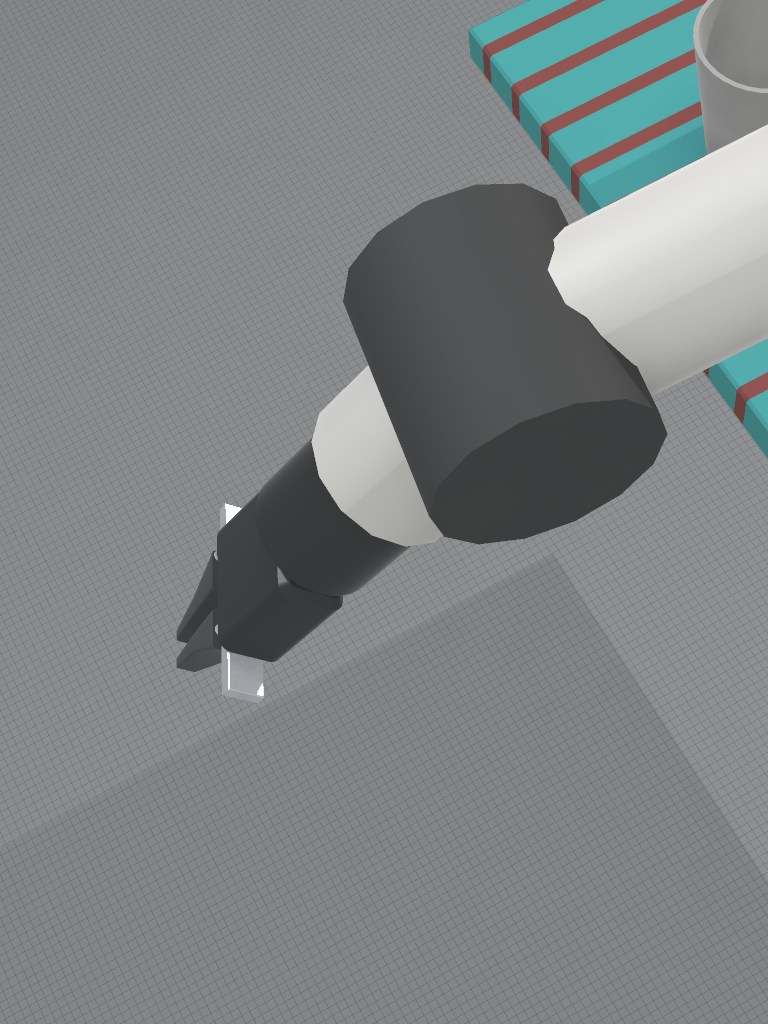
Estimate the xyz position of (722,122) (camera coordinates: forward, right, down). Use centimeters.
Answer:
(108.0, 19.6, -22.6)

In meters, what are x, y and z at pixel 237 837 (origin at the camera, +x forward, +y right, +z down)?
(1.848, -0.145, 0.323)

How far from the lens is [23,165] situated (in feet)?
7.40

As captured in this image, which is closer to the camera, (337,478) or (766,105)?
(337,478)

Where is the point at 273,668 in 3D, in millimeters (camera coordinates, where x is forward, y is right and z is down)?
(1926, -114, 162)

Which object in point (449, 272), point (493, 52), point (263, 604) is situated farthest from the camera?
point (493, 52)

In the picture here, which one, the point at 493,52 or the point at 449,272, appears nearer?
the point at 449,272

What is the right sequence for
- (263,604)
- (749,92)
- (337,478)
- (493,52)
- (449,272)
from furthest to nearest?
(493,52) > (749,92) > (263,604) > (337,478) > (449,272)

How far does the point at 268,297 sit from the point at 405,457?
154.7 centimetres

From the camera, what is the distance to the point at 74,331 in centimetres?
213.8

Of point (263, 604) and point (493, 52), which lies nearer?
point (263, 604)

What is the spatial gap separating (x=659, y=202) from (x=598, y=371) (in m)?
0.06

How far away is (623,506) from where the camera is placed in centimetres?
197.1

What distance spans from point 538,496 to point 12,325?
1624mm

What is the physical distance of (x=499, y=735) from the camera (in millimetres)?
1869

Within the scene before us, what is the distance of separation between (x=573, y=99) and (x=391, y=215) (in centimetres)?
101.0

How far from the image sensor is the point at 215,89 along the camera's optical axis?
227.9cm

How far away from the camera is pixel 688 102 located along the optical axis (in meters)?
1.16

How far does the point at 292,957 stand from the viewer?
1789mm

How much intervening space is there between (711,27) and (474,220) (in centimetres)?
53.8

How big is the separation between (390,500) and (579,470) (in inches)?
2.71

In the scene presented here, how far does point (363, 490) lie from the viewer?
2.094 ft

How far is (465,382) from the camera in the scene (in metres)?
0.58
